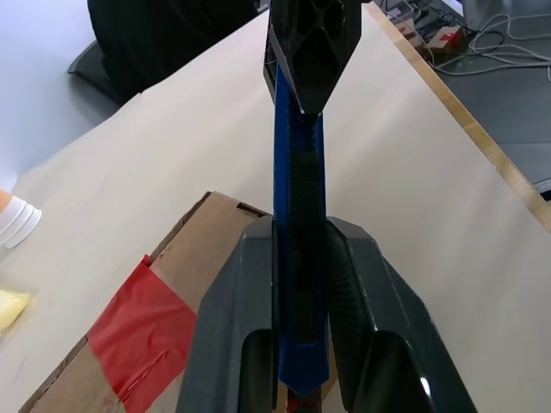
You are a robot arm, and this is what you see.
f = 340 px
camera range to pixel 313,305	3.4 in
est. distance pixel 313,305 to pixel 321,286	0.2 in
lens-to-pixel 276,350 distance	2.4 in
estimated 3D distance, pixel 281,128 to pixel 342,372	2.6 in
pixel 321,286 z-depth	3.4 in
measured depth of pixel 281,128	3.9 in
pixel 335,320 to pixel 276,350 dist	0.9 in
